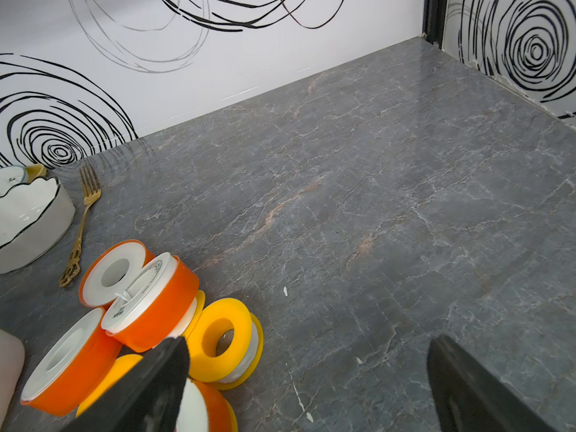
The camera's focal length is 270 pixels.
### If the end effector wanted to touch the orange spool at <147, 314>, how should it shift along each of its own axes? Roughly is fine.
left: 12cm / down: 8cm / forward: 8cm

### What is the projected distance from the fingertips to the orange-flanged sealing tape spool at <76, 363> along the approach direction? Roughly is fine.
~6cm

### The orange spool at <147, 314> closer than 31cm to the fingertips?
yes

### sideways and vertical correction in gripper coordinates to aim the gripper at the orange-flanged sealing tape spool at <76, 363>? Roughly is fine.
left: 17cm / down: 11cm

